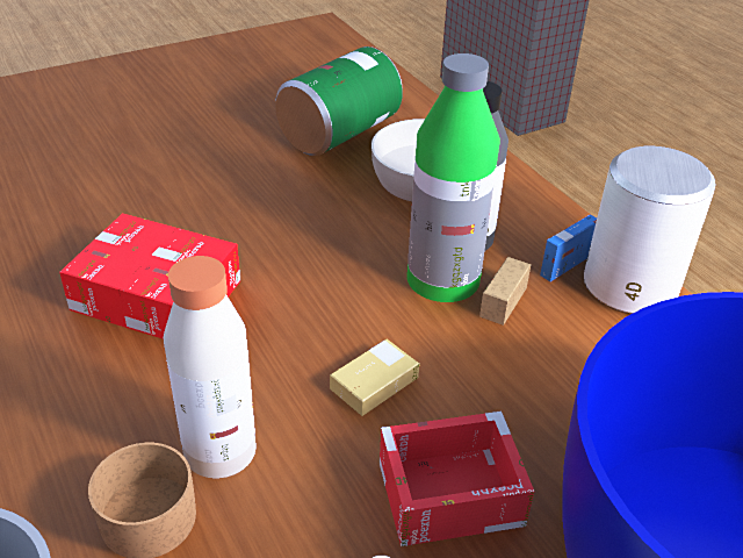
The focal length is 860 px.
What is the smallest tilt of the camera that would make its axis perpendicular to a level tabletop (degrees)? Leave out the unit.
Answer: 50
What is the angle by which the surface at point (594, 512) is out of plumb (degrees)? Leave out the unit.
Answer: 2
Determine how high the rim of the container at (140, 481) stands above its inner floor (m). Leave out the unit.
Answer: 0.030
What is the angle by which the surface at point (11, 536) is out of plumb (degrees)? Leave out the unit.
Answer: 6
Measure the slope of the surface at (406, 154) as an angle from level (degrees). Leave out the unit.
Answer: 0
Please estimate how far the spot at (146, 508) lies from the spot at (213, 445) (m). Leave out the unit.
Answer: 0.053
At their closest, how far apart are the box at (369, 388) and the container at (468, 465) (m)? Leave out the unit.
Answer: 0.040
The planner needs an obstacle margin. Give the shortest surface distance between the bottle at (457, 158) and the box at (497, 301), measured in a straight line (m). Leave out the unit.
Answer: 0.014
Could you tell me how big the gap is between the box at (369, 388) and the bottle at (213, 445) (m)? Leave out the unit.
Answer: 0.063
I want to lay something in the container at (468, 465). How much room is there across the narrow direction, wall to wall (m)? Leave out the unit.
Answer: 0.048
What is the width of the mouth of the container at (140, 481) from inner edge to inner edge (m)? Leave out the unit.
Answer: 0.054
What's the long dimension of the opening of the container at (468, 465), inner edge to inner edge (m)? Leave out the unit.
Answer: 0.064
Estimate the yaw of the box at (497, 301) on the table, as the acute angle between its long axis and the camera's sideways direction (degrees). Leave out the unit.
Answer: 62
